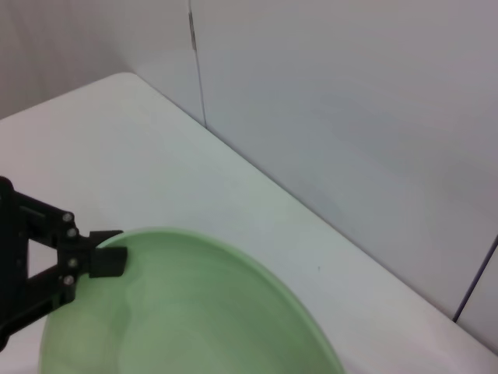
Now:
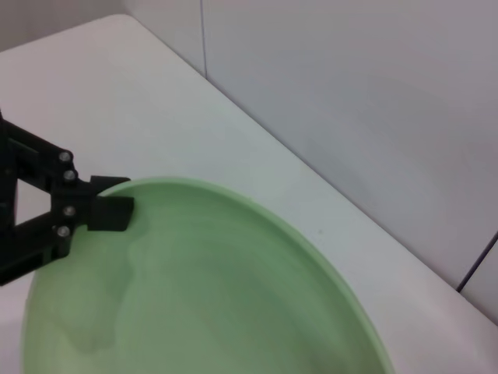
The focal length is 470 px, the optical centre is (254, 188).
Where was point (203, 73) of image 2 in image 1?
[202, 123]
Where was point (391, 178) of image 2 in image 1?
[380, 214]
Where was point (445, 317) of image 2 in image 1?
[442, 347]
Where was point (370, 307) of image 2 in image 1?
[369, 341]
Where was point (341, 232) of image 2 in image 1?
[338, 268]
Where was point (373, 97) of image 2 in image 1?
[357, 140]
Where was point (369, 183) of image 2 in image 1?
[361, 220]
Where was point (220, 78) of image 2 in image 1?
[218, 127]
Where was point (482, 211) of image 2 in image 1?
[466, 242]
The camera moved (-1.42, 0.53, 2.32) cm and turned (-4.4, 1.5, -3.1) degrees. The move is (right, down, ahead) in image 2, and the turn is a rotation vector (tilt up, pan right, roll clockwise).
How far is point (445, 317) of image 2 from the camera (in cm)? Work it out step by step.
Same point in image 1: (442, 347)
Lens distortion: small
Without the rotation = (442, 347) rotated by (4.4, -1.5, 3.1) degrees = (416, 316)
Parallax in x = 416 − 445 = -29 px
Pixels from centre = 416 − 254 = 162 px
Depth = (focal length × move right − pixels from centre × move ahead) / parallax = (470 × (-1.42) − 162 × 2.32) / (-29) = (-667.4 − 375.84) / (-29) = -1043.24 / (-29) = 36.0 cm
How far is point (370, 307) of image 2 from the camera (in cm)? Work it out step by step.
Same point in image 1: (369, 341)
Lens distortion: small
Without the rotation = (369, 341) rotated by (4.4, -1.5, 3.1) degrees = (346, 307)
Parallax in x = 346 − 370 = -24 px
Pixels from centre = 346 − 254 = 92 px
Depth = (focal length × move right − pixels from centre × move ahead) / parallax = (470 × (-1.42) − 92 × 2.32) / (-24) = (-667.4 − 213.44) / (-24) = -880.84 / (-24) = 36.7 cm
